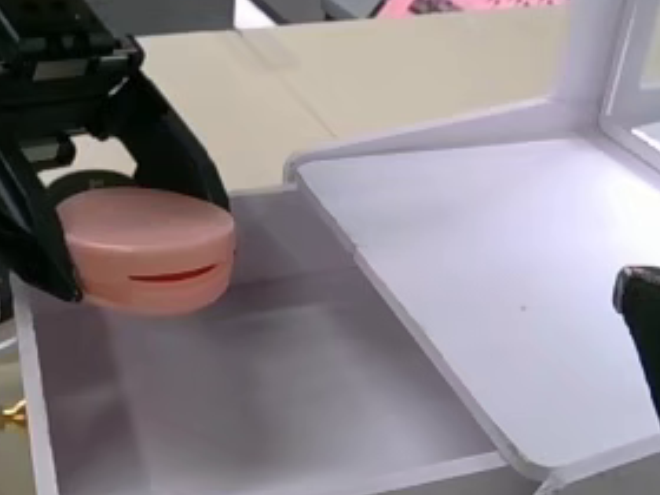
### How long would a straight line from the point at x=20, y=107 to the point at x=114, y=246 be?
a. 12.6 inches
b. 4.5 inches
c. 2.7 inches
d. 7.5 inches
c. 2.7 inches

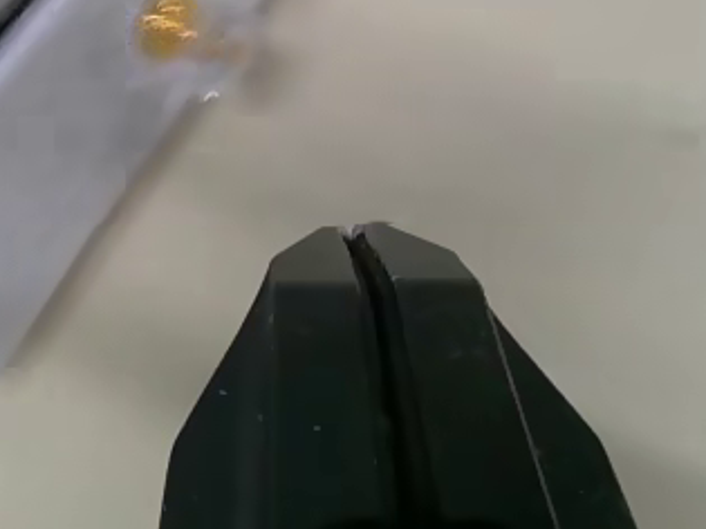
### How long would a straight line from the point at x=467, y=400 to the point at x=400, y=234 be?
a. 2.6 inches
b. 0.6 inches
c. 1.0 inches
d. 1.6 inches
c. 1.0 inches

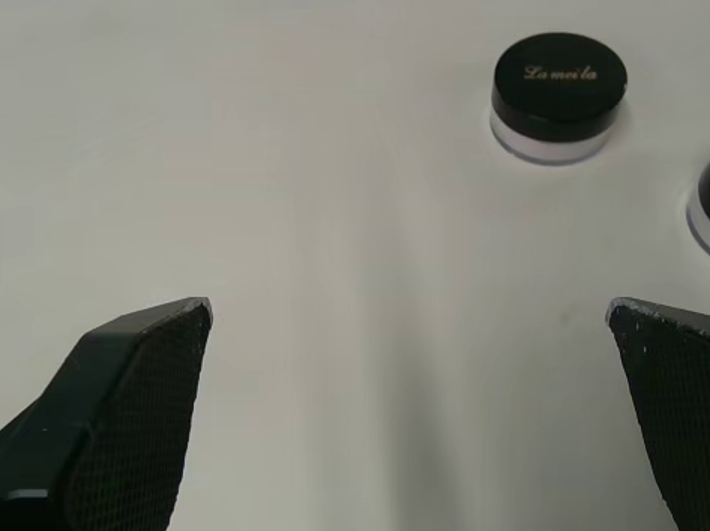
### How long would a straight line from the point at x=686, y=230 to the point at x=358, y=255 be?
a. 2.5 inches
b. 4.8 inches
b. 4.8 inches

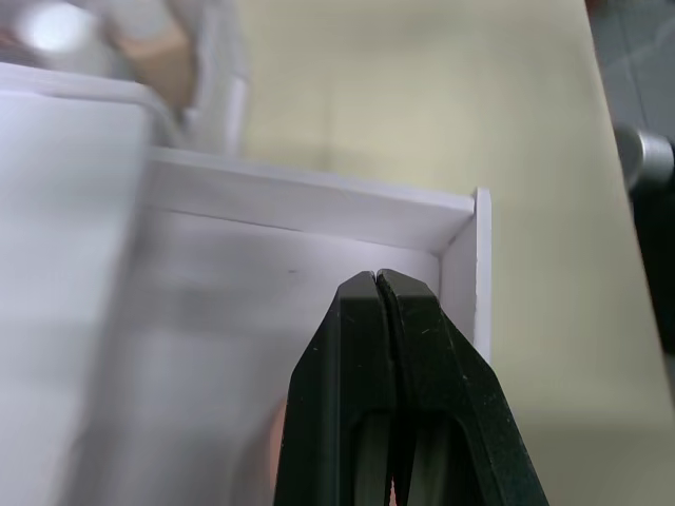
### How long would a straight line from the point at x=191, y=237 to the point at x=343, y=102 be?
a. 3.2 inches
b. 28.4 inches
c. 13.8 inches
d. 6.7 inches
d. 6.7 inches

